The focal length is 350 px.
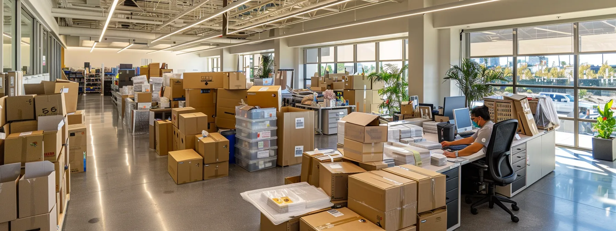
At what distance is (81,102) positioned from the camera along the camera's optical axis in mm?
15312

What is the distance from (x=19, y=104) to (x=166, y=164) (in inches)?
93.9

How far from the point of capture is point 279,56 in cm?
1360

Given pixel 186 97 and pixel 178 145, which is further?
pixel 186 97

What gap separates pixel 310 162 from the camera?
3023 millimetres

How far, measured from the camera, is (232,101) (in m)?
6.07

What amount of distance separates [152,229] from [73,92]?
2949 mm

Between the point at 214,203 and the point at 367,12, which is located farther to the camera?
the point at 367,12

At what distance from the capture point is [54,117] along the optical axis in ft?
9.80

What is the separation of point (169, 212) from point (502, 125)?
3232 mm

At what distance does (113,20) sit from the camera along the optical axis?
1030cm

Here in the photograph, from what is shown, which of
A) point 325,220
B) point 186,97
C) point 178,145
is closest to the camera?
point 325,220

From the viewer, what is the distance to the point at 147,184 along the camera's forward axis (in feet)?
14.0

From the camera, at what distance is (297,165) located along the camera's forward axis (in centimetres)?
525

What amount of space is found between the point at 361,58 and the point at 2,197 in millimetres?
10669

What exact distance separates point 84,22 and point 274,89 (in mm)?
13432

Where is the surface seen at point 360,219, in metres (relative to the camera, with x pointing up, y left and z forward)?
(-0.68, -0.34, 2.30)

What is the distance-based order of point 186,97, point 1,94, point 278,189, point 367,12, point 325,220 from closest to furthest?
point 325,220 < point 278,189 < point 1,94 < point 186,97 < point 367,12

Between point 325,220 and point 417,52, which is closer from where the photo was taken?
point 325,220

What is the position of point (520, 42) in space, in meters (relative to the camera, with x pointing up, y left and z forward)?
(1.49, -4.33, 7.15)

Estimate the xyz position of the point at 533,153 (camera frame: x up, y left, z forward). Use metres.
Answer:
(-0.46, -2.69, 4.19)

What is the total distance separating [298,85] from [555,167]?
1001 centimetres

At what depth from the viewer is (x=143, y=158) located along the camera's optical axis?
5.53 m
